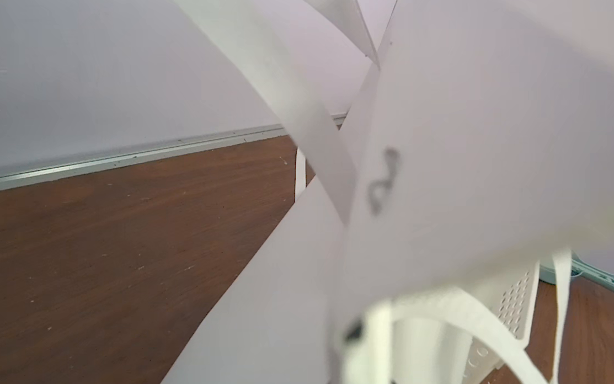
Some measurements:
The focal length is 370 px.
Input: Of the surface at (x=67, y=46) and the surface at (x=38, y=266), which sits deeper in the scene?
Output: the surface at (x=67, y=46)
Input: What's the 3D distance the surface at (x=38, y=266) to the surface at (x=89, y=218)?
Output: ~5.8 cm
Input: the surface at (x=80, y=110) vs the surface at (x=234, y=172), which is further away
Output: the surface at (x=234, y=172)
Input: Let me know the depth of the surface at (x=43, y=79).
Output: ~37.5 cm
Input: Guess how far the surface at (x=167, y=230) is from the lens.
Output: ~38.4 cm
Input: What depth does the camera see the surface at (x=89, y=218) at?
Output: ~37.0 cm
